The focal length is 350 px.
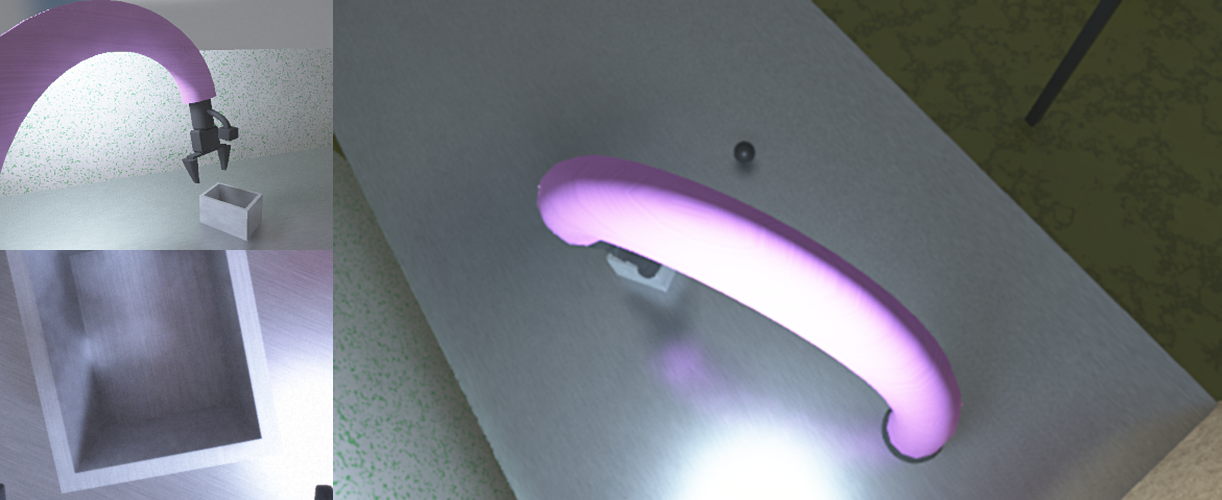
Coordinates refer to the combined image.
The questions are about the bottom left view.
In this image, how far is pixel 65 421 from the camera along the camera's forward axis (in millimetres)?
141

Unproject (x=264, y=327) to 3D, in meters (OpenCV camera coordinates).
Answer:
(0.054, -0.027, 0.198)

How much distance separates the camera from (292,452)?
20.7cm

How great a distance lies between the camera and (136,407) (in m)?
0.203

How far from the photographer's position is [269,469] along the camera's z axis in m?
0.209

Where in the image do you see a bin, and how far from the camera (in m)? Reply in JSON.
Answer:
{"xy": [143, 326], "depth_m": 0.196}

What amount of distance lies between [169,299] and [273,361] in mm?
67

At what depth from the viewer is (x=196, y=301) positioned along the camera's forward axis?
0.635 ft

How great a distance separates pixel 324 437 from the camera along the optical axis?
20.6 cm

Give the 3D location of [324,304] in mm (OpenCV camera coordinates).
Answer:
(87, -39, 195)

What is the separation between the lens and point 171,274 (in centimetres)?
19.2

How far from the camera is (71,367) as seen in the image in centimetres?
16.2
